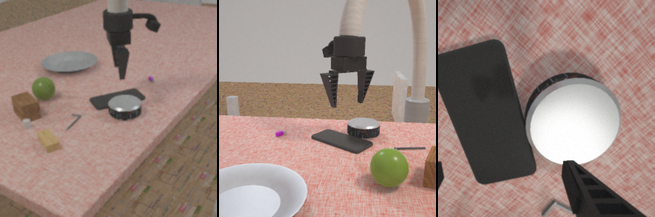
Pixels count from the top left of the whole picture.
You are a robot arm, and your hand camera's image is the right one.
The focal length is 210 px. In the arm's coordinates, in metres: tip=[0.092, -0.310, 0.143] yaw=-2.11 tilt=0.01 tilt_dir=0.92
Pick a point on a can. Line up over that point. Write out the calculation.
Can: at (571, 118)
Where the gripper would land: (508, 119)
Offset right in the picture ≈ 0.056 m
Offset up in the picture ≈ 0.012 m
Picture right, in the arm's axes = (cos(yaw), sin(yaw)) = (cos(-2.11), sin(-2.11)) = (-0.513, -0.858)
Picture up, in the arm's axes = (-sin(yaw), cos(yaw)) = (0.858, -0.513)
Move = offset right × picture right + offset up × picture up = 0.056 × (-0.513, -0.858) + 0.012 × (0.858, -0.513) = (-0.018, -0.054) m
Goal = tip + move = (0.092, -0.310) + (-0.018, -0.054) = (0.074, -0.364) m
Length of the move = √((-0.018)² + (-0.054)²) = 0.057 m
Already lined up (within 0.02 m)? 0.057 ≥ 0.02, so no
